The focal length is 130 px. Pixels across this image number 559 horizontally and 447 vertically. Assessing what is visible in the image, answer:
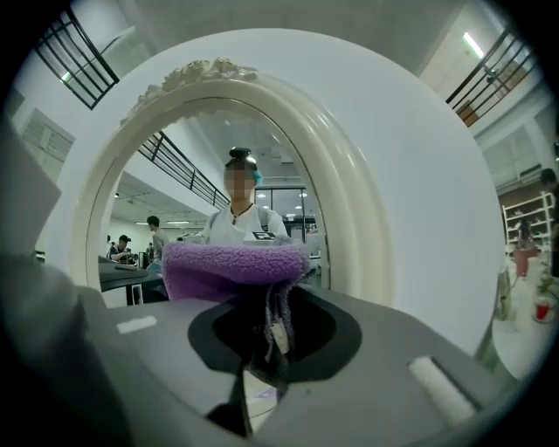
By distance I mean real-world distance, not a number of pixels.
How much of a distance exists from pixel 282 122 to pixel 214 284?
17.6cm

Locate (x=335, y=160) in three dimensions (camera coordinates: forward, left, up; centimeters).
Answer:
(10.6, -5.0, 5.3)

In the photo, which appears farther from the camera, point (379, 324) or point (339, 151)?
point (339, 151)

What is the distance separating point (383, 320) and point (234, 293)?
0.09 meters

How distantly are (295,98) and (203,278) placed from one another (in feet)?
0.66

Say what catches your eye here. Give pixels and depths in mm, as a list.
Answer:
- cloth (231, 265): 77 mm

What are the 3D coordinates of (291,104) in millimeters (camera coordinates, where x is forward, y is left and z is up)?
(120, -14, 129)

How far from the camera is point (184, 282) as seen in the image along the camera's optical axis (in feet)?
0.28

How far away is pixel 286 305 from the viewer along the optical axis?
8.0 centimetres

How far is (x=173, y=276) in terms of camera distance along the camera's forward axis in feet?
0.27

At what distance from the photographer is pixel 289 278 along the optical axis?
0.08 metres

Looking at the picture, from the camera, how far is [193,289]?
3.39 inches

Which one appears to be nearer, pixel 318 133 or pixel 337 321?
pixel 337 321

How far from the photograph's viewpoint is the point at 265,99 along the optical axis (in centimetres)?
13.4

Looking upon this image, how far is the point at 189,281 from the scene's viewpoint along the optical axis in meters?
0.09

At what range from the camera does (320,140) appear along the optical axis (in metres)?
0.11

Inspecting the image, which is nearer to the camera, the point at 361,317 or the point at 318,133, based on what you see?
the point at 361,317

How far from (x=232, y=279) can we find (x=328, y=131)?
0.499 ft
